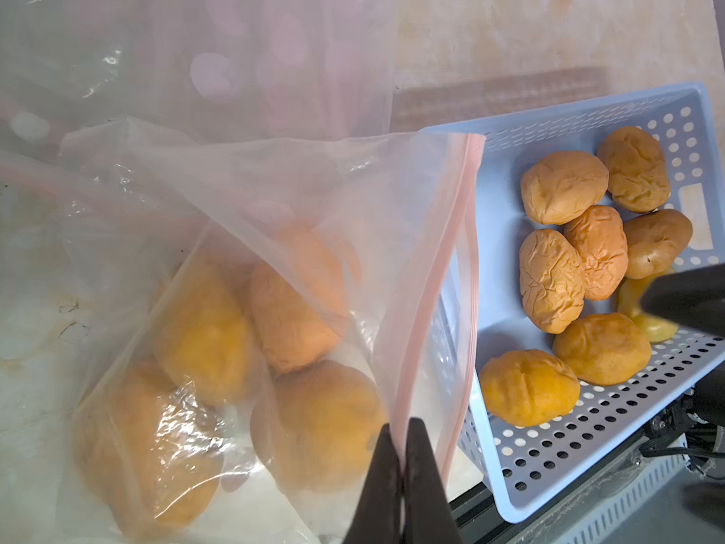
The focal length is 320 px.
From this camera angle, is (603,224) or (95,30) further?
(603,224)

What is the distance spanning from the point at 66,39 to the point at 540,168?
0.355 m

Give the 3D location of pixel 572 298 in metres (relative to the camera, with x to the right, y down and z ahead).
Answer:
(0.185, 0.022, 0.258)

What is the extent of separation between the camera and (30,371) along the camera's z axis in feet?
0.697

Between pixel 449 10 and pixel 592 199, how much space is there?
0.710 feet

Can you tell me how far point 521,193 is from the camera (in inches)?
11.33

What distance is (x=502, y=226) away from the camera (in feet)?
0.983

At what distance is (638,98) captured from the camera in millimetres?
245

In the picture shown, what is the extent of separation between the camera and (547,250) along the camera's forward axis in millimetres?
265

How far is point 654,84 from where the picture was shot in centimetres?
36.9

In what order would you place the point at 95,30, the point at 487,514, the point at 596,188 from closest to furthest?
the point at 95,30
the point at 596,188
the point at 487,514

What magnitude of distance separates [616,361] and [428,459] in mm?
285

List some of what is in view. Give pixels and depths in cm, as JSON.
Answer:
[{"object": "blue perforated basket", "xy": [559, 443], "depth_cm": 24.5}]

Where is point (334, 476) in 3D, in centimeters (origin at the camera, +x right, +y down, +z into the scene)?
(-1.3, 9.9, 16.8)

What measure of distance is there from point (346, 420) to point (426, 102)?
0.254 meters

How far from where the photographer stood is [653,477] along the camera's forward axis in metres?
0.353

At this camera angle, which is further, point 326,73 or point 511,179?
point 511,179

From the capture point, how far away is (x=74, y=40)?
215 millimetres
